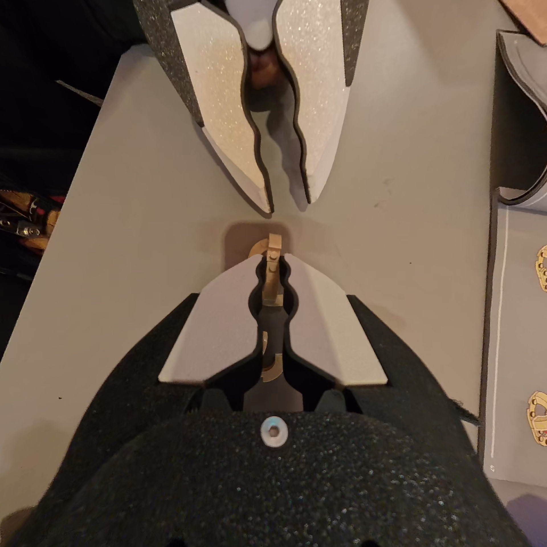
the spot at (200,325) or the spot at (512,159) nearer camera: the spot at (200,325)
depth at the spot at (120,71): 181 millimetres
the spot at (25,36) depth (from camera): 150 millimetres
distance from camera to the spot at (208,71): 103 millimetres
